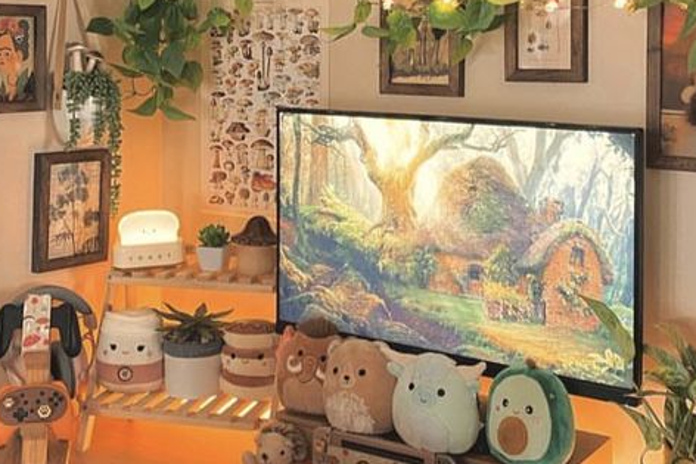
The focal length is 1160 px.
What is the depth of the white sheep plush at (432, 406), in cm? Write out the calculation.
Edges: (432, 352), (433, 454)
Physical size ≈ 17.1 cm
Size in the image = √((433 − 432)² + (454 − 352)²) = 102 px
Depth = focal length × physical size ÷ size in the image = 1160 × 17.1 ÷ 102 = 194.5 cm
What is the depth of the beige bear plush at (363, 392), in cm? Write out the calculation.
Edges: (357, 337), (357, 434)
Physical size ≈ 17.1 cm
Size in the image = 434 − 337 = 97 px
Depth = focal length × physical size ÷ size in the image = 1160 × 17.1 ÷ 97 = 204.5 cm
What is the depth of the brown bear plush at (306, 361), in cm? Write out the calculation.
Edges: (312, 317), (296, 415)
Physical size ≈ 18.7 cm
Size in the image = √((312 − 296)² + (415 − 317)²) = 99 px
Depth = focal length × physical size ÷ size in the image = 1160 × 18.7 ÷ 99 = 219.1 cm
